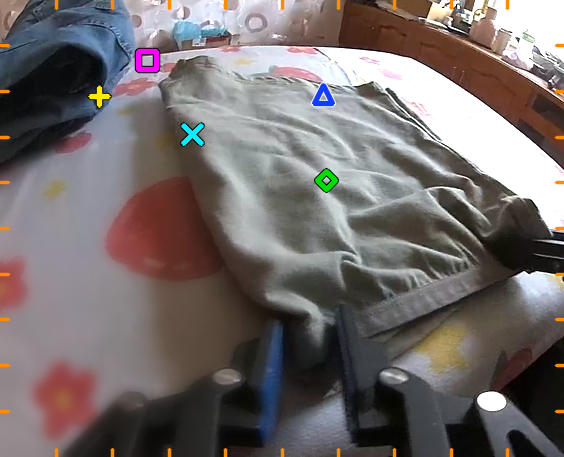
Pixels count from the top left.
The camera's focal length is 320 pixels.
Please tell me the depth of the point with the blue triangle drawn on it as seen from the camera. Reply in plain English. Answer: Seen from the camera, the point with the blue triangle drawn on it lies at a depth of 28 centimeters.
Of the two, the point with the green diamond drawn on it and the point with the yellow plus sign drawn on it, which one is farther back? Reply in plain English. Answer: Of the point with the green diamond drawn on it and the point with the yellow plus sign drawn on it, the more remote from the camera is the point with the yellow plus sign drawn on it.
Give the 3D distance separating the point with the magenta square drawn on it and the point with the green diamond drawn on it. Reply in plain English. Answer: Measured point to point, the point with the magenta square drawn on it and the point with the green diamond drawn on it are 34 centimeters apart.
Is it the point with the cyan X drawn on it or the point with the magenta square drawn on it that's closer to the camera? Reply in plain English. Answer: Looking at the point with the cyan X drawn on it and the point with the magenta square drawn on it, what sits nearer the lens is the point with the cyan X drawn on it.
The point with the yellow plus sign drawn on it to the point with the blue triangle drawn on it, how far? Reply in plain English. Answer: The distance separating the point with the yellow plus sign drawn on it and the point with the blue triangle drawn on it is roughly 20 centimeters.
